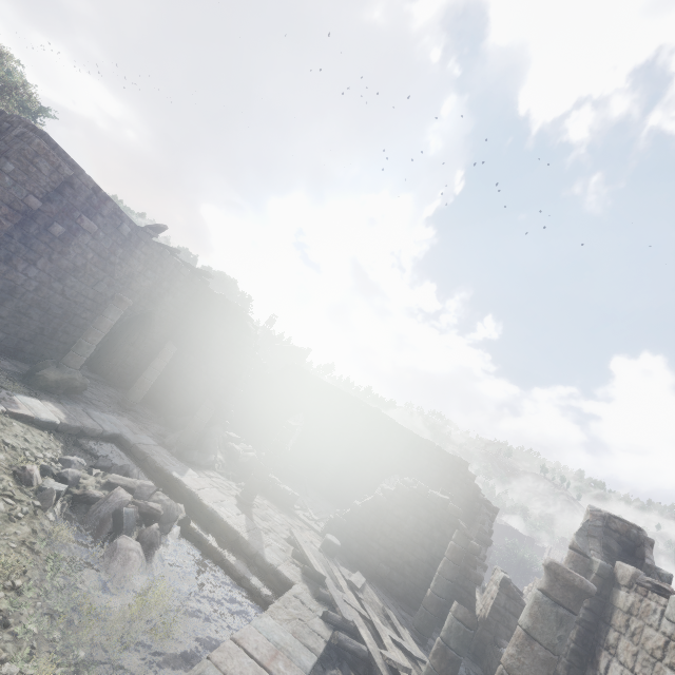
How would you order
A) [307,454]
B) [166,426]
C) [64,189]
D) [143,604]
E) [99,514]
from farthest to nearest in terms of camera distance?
1. [307,454]
2. [166,426]
3. [64,189]
4. [99,514]
5. [143,604]

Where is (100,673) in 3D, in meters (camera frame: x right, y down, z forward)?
(-3.02, 4.28, 4.30)

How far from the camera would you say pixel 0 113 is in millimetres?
11664

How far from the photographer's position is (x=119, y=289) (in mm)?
15148

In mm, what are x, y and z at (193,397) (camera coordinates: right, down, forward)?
(-7392, 3059, 17328)

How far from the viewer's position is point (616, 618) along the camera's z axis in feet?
22.1

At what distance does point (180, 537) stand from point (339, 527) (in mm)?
7383

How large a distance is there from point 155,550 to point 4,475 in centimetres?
311

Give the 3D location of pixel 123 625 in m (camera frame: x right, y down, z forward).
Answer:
(-3.10, 4.18, 4.89)

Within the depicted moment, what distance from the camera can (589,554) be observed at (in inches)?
311

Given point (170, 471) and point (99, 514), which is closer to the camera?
point (99, 514)

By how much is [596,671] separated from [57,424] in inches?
524

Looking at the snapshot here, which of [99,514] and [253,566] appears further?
[253,566]

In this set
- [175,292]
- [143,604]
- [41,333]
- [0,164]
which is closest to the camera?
[143,604]

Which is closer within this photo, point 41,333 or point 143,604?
point 143,604

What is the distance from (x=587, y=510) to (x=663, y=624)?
330cm

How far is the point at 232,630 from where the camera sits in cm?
643

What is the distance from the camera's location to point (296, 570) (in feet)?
29.4

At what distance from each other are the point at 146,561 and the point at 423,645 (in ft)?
27.2

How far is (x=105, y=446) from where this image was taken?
1054 centimetres

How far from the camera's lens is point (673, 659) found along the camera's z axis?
17.4 feet

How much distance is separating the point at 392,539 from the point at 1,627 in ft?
40.0

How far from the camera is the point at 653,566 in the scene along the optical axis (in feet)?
24.9
